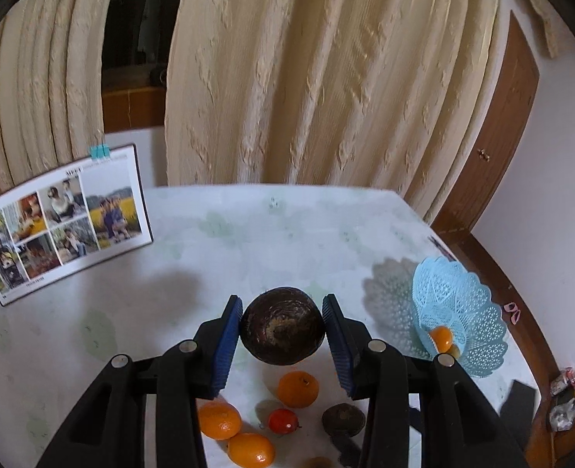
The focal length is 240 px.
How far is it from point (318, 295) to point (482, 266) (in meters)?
2.571

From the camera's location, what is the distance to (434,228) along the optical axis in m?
1.563

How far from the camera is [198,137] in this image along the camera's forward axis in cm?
55.3

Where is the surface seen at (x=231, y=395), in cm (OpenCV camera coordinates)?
(-5.3, 15.5, 18.7)

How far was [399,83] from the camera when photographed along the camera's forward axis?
0.616 metres

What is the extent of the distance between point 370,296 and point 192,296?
0.795 feet

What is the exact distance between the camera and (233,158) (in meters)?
0.571

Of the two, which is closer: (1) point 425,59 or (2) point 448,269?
(2) point 448,269

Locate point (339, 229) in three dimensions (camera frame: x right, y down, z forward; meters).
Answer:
(0.093, -0.008, 0.423)

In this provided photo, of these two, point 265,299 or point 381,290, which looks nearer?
point 265,299

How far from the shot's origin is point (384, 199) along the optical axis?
1.844 feet

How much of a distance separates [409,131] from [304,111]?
18.28 inches

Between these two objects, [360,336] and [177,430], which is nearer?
[177,430]

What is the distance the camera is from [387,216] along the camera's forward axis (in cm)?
50.3

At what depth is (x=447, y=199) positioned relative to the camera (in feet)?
4.486

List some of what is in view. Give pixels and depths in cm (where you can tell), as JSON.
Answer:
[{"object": "worktop", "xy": [246, 248], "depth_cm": 33.9}, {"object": "dark brown round fruit", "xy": [283, 330], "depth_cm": 10.2}, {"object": "photo calendar", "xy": [65, 221]}, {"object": "largest", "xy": [297, 389], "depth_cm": 18.0}, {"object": "small red tomato", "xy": [283, 421], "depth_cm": 16.1}]

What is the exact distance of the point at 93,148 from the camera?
0.201 m

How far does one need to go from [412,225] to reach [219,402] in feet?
1.715
